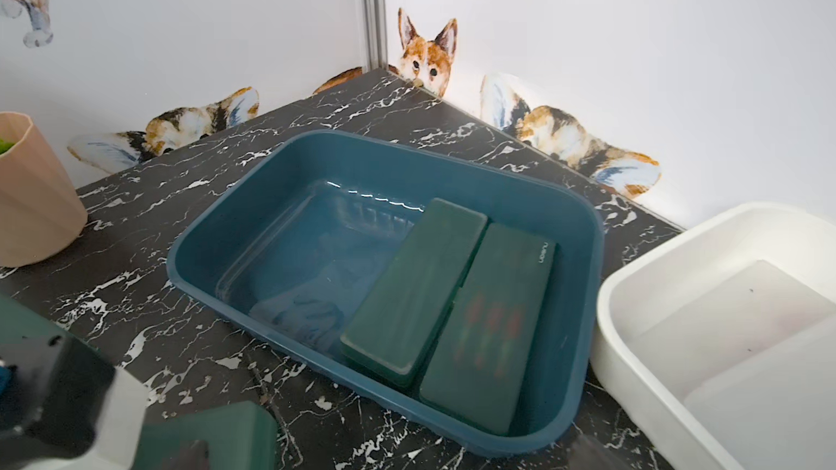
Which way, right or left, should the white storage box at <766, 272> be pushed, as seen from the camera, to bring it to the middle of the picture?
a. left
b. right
a. left
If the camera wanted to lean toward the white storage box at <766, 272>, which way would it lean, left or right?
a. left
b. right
b. right
